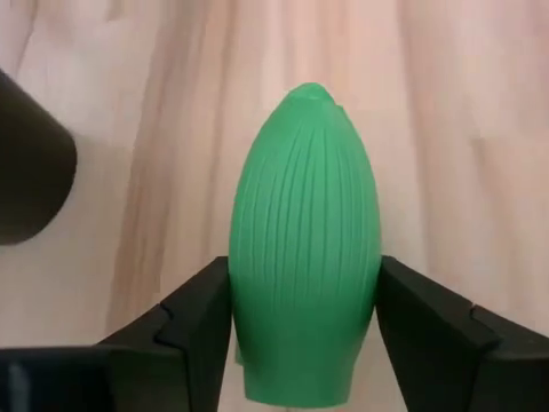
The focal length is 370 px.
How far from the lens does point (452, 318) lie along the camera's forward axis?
2.73 inches

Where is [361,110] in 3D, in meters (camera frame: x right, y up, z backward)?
(0.041, 0.045, -0.175)

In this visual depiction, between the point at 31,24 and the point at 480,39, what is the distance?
12.08 inches

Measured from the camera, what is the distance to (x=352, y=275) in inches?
3.63

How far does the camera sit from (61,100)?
24.3cm

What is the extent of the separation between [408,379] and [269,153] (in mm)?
64

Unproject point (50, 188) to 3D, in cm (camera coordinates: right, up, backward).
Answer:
(-12.1, 1.0, -20.0)

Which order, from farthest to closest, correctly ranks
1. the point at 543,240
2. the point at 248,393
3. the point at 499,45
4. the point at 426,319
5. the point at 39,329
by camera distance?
the point at 39,329 → the point at 499,45 → the point at 543,240 → the point at 248,393 → the point at 426,319

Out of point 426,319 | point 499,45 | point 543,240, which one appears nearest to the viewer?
point 426,319

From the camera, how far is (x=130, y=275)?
0.601 ft

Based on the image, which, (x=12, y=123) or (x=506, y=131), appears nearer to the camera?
(x=506, y=131)

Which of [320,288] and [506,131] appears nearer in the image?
[320,288]

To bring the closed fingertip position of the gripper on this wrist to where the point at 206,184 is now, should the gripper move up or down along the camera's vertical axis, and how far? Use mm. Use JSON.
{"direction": "up", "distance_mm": 30}

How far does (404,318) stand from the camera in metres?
0.09

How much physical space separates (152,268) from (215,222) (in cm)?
3.8

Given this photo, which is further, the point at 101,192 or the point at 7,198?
the point at 101,192

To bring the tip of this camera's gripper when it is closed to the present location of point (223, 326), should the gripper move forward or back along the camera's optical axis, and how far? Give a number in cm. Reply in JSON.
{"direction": "back", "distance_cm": 2.4}

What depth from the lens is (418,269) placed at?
5.72 inches

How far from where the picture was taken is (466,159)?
15.4 cm

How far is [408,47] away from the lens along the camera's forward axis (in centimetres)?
17.9

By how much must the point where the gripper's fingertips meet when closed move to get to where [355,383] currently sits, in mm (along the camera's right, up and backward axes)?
(19, -48, -30)

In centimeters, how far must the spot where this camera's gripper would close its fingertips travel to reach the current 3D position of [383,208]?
6.2

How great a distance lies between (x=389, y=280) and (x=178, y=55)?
0.19 metres

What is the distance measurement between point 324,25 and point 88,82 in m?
0.15

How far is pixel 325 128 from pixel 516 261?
0.10m

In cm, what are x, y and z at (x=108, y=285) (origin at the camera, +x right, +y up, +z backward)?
(-8.3, -4.0, -18.5)

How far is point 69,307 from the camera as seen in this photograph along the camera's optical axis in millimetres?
188
